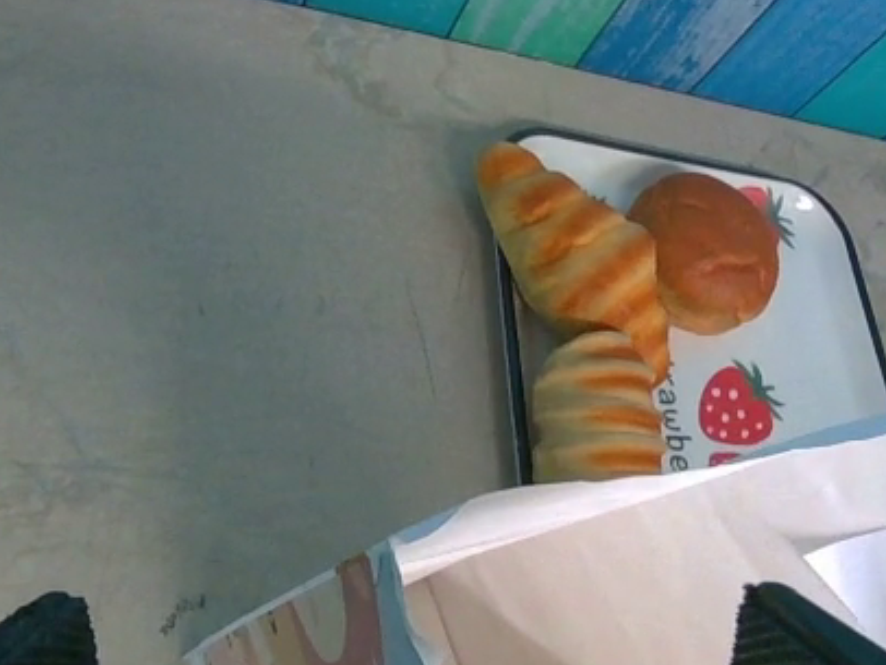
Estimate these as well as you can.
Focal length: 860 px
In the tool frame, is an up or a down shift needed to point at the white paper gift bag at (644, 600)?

Down

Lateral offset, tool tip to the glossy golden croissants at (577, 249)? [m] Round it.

Right by 0.08 metres

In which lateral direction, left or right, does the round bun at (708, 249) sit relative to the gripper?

Right

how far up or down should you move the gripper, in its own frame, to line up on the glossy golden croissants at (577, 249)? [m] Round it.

Down by 0.08 metres

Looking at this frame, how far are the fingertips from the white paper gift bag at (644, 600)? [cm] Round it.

18 centimetres

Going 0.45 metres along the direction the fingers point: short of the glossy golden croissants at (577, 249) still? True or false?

False

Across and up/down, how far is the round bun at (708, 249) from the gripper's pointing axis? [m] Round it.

Right by 0.16 metres; down by 0.10 metres

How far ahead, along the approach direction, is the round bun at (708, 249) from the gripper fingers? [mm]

365 millimetres

